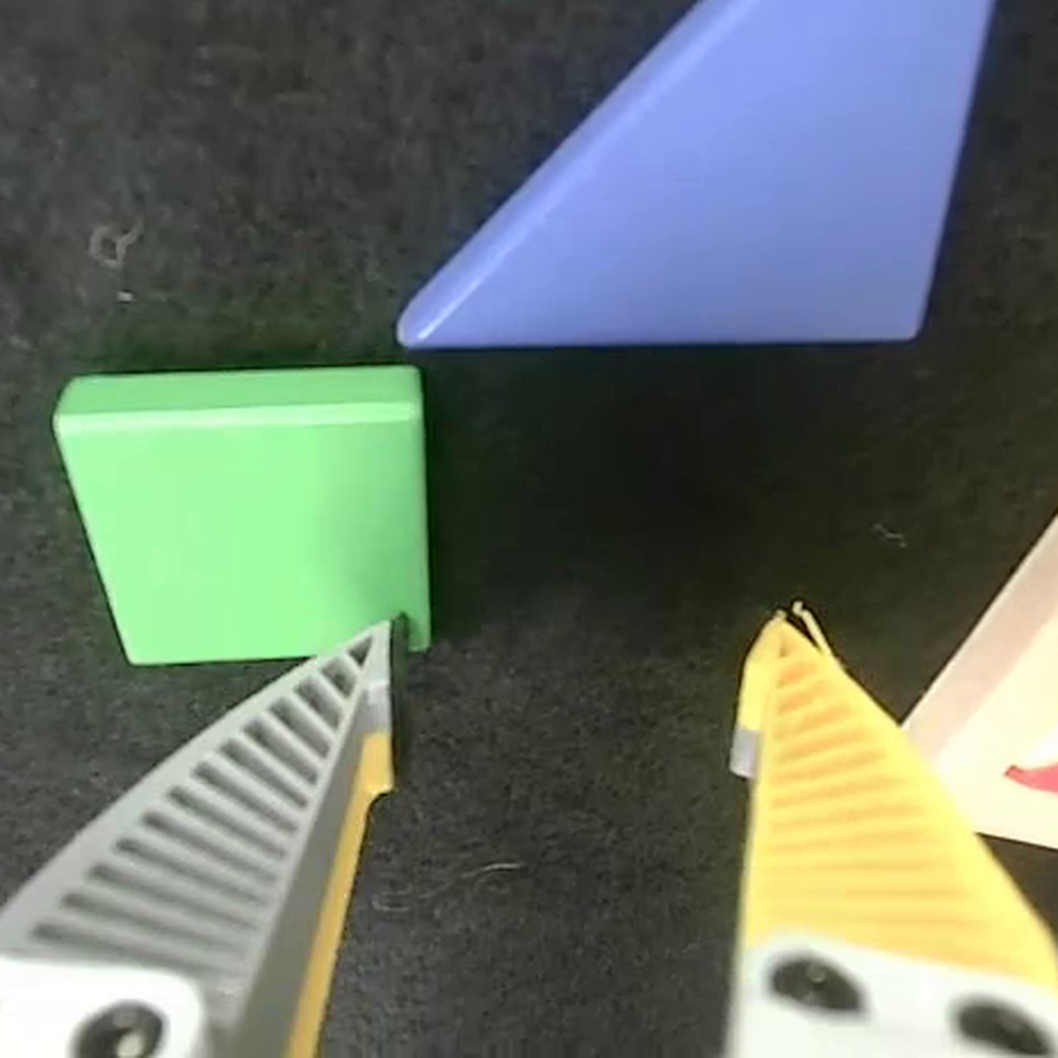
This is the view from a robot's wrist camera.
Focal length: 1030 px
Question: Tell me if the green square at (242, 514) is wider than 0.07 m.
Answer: no

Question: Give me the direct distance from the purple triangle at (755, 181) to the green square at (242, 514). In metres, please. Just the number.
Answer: 0.059

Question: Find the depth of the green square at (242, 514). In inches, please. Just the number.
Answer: 4.2

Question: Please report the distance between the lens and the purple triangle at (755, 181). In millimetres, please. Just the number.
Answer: 88

